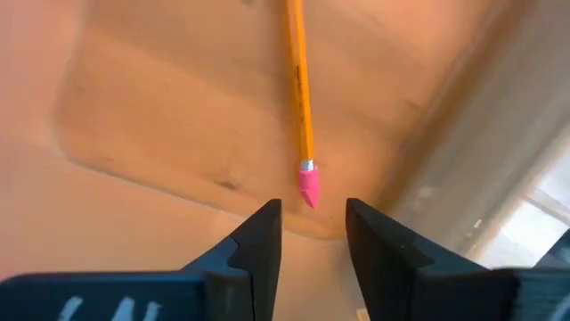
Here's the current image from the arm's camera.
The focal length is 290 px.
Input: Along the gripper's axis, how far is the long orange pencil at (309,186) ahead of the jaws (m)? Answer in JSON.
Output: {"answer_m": 0.056}
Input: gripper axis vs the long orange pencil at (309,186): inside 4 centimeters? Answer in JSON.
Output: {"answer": true}
